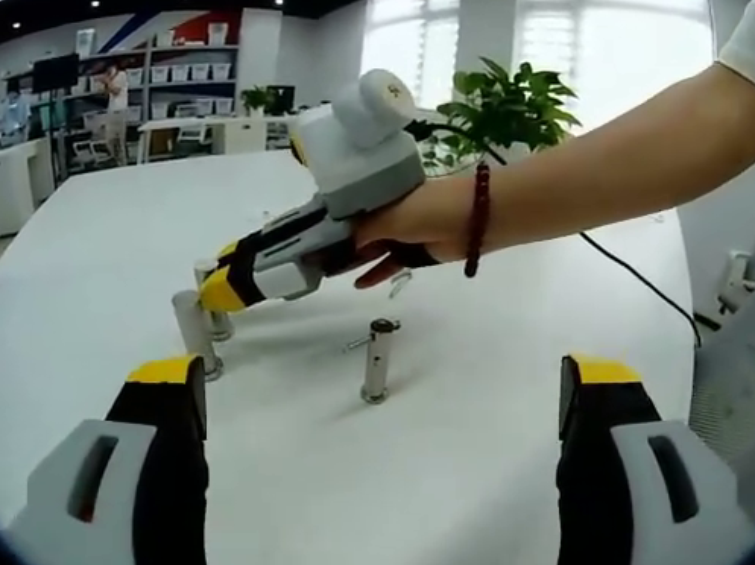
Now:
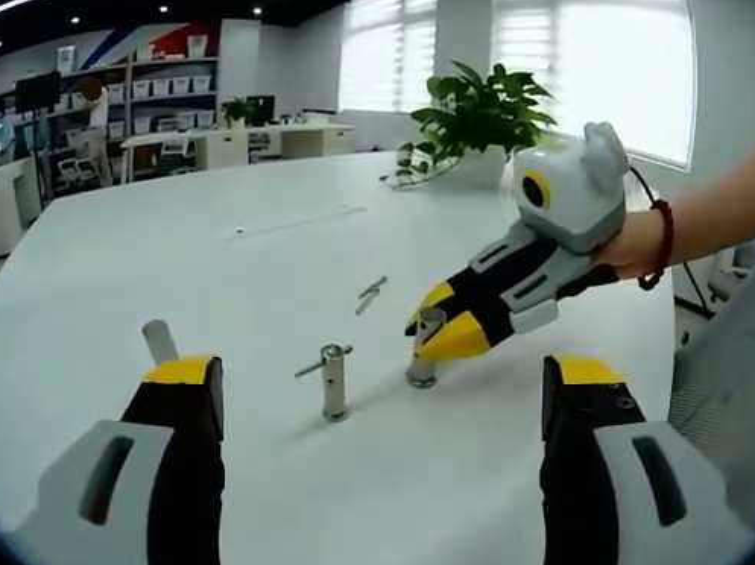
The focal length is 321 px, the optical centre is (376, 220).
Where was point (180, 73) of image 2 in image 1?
[199, 60]
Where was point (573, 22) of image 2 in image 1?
[596, 25]
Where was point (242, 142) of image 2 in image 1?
[260, 130]
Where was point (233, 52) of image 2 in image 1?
[253, 41]
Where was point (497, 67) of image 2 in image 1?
[524, 65]
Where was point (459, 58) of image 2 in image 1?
[486, 55]
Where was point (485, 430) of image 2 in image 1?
[520, 415]
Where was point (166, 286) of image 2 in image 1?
[189, 263]
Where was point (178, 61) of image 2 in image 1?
[198, 48]
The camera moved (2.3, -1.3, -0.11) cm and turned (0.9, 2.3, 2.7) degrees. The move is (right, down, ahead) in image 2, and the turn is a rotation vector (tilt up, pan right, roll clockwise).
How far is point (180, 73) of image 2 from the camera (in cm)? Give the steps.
Same point in image 1: (199, 60)
Lens distortion: too large to triangulate
Estimated depth ≈ 396.8 cm
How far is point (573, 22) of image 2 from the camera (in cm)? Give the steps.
Same point in image 1: (596, 25)
Lens distortion: too large to triangulate
Estimated depth ≈ 180.2 cm
